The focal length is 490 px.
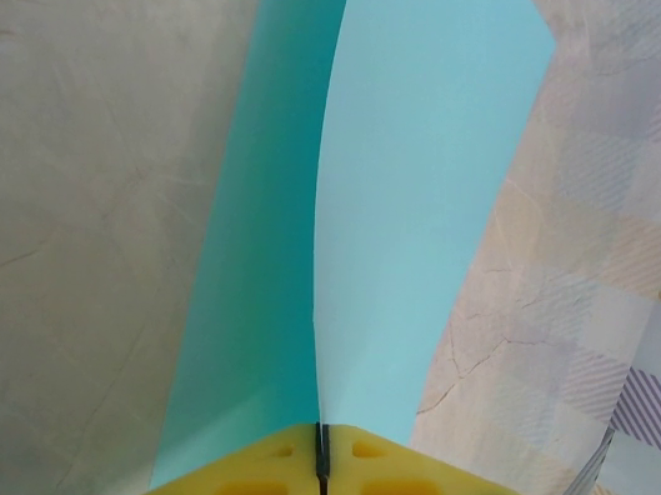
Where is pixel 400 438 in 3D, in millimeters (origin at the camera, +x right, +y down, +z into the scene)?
(24, 64, 163)

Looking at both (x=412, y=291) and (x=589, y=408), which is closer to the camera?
(x=412, y=291)

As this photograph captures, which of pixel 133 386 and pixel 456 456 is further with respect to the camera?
pixel 456 456

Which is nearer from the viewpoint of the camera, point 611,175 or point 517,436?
point 611,175

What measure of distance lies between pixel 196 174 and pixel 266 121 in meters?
0.016

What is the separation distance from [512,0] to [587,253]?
0.174 metres

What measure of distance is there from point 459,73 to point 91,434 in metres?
0.112

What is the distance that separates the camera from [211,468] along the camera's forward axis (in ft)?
0.231

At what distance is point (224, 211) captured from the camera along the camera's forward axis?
0.084 meters

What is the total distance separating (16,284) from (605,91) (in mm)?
223

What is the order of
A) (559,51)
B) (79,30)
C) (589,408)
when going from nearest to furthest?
(79,30) → (559,51) → (589,408)

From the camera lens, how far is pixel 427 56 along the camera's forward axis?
11.2 cm

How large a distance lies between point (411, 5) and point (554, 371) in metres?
0.255

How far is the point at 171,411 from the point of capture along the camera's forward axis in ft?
0.292

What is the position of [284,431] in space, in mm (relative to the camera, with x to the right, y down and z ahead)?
(-8, 32, 83)

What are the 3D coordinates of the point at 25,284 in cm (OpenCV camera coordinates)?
(-4.1, 0.5, 6.4)

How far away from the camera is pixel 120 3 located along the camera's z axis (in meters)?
0.063

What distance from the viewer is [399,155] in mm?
116

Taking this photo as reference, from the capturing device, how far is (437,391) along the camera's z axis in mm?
176

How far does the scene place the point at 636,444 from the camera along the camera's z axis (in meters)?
0.603

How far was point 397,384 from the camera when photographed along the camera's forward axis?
0.150 meters

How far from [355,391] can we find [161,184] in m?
0.083

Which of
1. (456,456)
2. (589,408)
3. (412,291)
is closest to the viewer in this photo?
(412,291)
